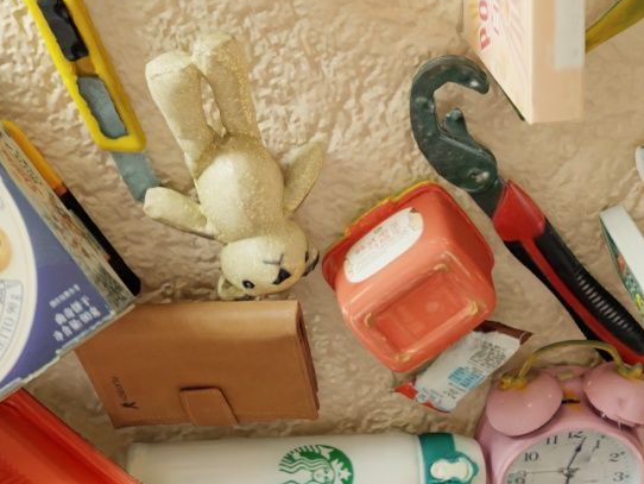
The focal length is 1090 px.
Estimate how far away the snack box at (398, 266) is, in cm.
63.4
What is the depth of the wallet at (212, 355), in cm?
64.8
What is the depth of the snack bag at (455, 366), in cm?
68.5
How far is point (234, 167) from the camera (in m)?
0.559
